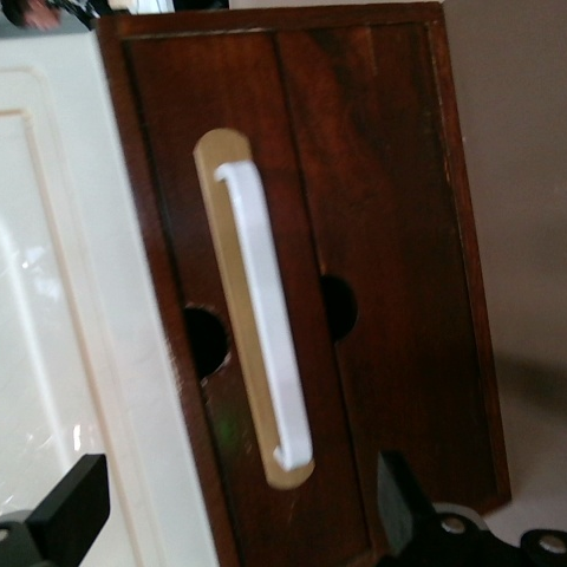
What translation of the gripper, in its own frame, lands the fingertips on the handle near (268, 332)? 1.0 cm right; 2.0 cm up; 6.8 cm forward.
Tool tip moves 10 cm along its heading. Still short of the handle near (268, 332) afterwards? No.
